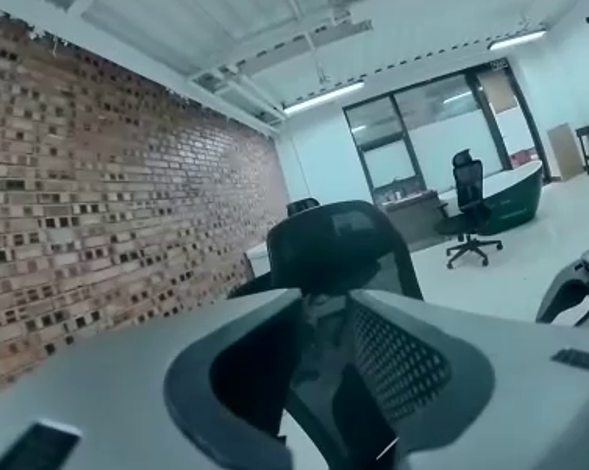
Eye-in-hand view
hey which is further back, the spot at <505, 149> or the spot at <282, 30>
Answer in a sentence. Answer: In this photo, of the spot at <505, 149> and the spot at <282, 30>, the more distant one is the spot at <505, 149>.
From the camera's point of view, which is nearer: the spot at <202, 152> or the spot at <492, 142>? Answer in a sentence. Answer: Of the spot at <202, 152> and the spot at <492, 142>, the shallower in depth is the spot at <202, 152>.
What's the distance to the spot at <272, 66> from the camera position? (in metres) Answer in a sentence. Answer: The spot at <272, 66> lies at roughly 3.36 m from the camera.
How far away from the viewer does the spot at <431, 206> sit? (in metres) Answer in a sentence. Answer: The camera sees the spot at <431, 206> at a depth of 4.36 m.
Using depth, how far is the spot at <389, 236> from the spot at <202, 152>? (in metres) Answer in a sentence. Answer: Between the spot at <389, 236> and the spot at <202, 152>, the distance is 3.26 m.
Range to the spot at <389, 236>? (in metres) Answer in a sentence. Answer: Seen from the camera, the spot at <389, 236> lies at a depth of 0.82 m.
